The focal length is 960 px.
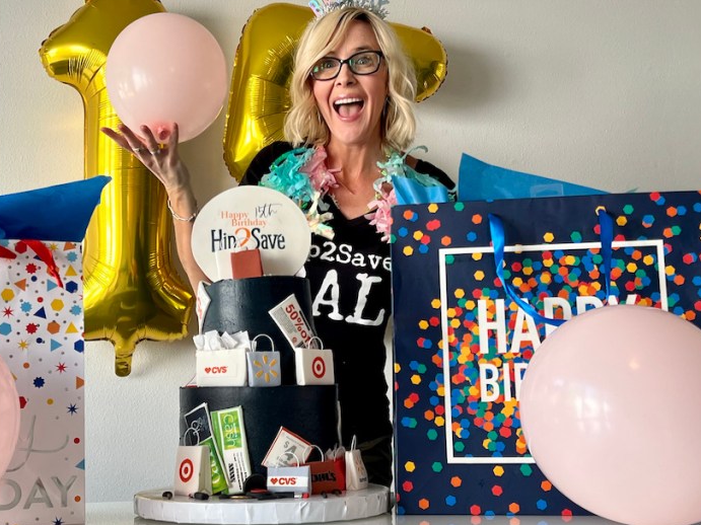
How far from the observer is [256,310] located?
4.16 ft

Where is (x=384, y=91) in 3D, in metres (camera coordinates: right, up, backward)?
(0.07, 0.36, -2.06)

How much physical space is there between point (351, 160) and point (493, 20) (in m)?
0.82

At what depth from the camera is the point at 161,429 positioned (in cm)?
243

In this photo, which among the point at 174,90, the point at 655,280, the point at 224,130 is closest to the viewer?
the point at 655,280

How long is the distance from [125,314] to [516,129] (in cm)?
116

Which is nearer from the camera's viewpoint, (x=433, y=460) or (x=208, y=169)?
(x=433, y=460)

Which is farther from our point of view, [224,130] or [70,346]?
[224,130]

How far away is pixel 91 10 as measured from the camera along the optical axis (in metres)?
2.30

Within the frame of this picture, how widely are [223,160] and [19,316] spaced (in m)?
1.26

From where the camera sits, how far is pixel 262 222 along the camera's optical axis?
4.38ft

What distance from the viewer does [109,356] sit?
7.94 ft

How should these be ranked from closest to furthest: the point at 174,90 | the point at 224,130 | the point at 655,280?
the point at 655,280, the point at 174,90, the point at 224,130

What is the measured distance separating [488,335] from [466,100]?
138 cm

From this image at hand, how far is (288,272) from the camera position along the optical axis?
1348 millimetres

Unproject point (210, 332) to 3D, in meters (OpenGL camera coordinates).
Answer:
(-0.19, -0.09, -1.28)

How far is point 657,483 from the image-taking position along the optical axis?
1120mm

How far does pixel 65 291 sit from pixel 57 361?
3.8 inches

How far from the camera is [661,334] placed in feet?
3.75

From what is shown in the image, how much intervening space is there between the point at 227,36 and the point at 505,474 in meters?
1.61

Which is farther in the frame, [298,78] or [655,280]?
[298,78]

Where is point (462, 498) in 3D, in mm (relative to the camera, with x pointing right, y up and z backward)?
(153, -324, -1309)

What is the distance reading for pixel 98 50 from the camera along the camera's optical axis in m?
2.26
